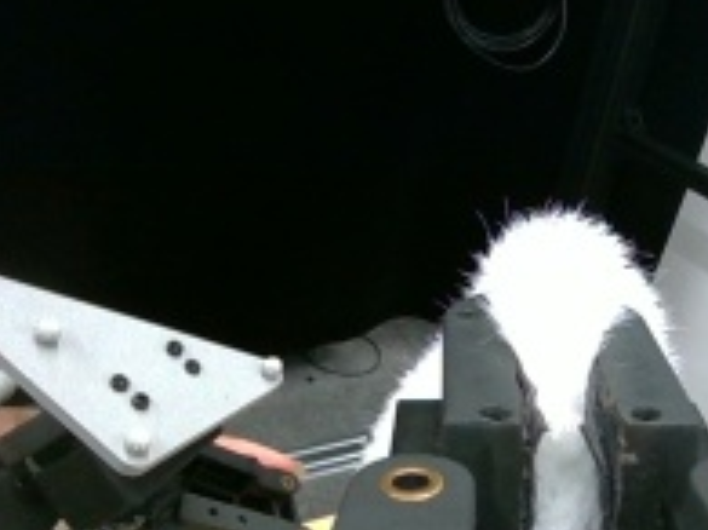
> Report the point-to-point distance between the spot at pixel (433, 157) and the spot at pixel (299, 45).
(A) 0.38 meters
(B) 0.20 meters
A
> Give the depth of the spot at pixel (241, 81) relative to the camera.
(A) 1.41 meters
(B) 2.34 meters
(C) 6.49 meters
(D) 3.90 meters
A
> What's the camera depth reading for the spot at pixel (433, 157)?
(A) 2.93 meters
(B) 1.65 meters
B
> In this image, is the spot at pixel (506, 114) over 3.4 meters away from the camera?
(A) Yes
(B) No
B
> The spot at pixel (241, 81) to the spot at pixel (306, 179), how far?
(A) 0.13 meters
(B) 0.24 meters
B
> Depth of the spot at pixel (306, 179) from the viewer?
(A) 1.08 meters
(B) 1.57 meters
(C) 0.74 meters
B
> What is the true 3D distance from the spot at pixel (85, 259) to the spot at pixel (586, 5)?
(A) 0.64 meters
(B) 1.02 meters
B
